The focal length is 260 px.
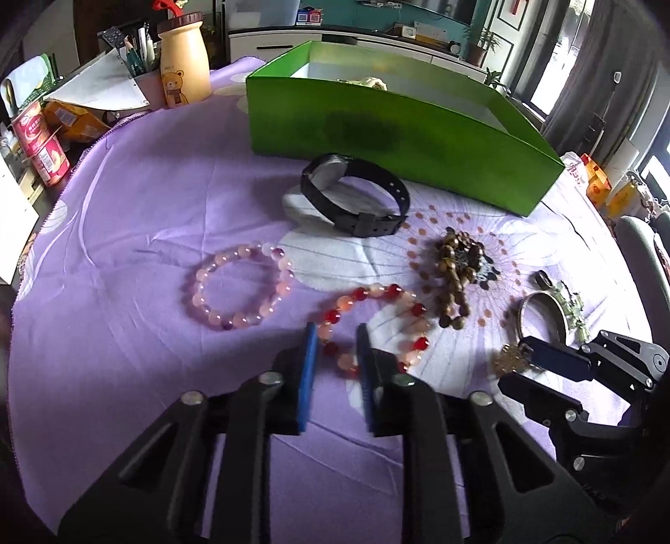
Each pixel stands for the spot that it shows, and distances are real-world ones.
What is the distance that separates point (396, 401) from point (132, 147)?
0.33 metres

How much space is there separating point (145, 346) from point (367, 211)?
17.0 centimetres

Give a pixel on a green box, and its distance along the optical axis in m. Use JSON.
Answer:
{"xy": [398, 138], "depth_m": 0.173}

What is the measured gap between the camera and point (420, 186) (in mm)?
205

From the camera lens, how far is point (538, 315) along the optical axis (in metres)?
0.15

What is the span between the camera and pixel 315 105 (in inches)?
6.25

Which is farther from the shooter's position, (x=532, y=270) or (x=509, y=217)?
(x=509, y=217)

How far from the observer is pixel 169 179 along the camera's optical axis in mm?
177

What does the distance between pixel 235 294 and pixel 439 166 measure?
17.8 centimetres

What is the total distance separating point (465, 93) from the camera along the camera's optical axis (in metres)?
0.27

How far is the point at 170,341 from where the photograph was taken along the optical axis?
0.377 feet

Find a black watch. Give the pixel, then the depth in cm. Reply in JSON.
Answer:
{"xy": [356, 201], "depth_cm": 18.4}

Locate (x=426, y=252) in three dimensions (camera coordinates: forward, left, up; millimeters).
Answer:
(168, -62, 9)

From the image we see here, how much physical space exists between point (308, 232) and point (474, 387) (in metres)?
0.14

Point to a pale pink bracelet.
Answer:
(237,289)

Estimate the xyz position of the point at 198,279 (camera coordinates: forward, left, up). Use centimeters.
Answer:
(13.6, 8.0, -0.8)

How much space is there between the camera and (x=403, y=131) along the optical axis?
0.17 m

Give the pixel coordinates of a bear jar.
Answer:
(184, 63)

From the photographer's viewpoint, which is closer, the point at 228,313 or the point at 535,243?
the point at 228,313

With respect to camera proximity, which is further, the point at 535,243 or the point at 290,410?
the point at 535,243

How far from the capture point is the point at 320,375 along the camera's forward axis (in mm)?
120
